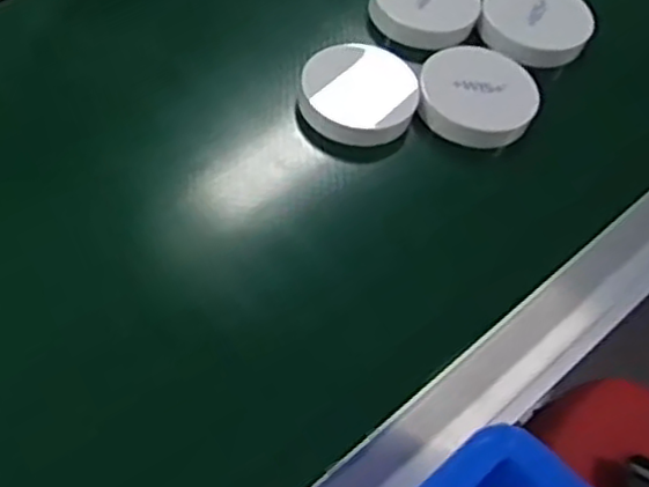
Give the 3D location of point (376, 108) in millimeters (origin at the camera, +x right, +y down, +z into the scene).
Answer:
(32, -93, 535)

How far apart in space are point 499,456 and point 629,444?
26.30 inches

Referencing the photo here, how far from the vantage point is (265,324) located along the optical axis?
0.756 metres

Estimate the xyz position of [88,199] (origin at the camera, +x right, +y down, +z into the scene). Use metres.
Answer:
(-0.244, -0.046, 0.762)

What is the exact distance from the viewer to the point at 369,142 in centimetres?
52.4

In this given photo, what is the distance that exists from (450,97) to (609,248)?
0.471 ft

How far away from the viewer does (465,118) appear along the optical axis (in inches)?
20.88

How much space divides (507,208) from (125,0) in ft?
1.311

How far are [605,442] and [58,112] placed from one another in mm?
720

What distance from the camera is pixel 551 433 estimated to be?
967mm

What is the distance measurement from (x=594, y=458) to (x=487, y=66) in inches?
22.73

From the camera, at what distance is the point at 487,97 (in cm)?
54.2

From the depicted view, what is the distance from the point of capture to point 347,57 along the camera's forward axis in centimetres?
51.6

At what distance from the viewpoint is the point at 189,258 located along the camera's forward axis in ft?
2.496

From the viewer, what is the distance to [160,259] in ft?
2.516

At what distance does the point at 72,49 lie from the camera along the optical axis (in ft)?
2.428

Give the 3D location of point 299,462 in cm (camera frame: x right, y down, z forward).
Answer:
(-3.0, 21.0, 76.1)
